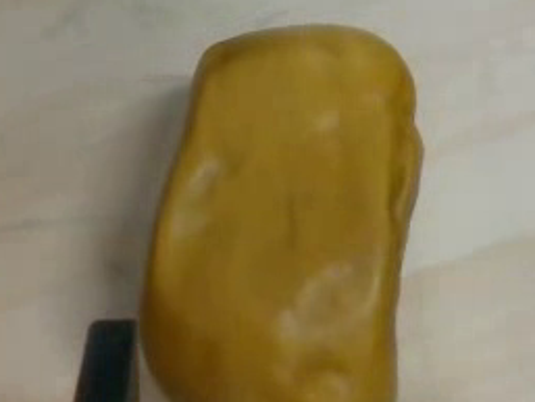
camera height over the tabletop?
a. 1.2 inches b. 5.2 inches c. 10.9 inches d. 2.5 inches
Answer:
c.
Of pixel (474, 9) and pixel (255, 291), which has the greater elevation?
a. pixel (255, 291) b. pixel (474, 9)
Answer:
a.
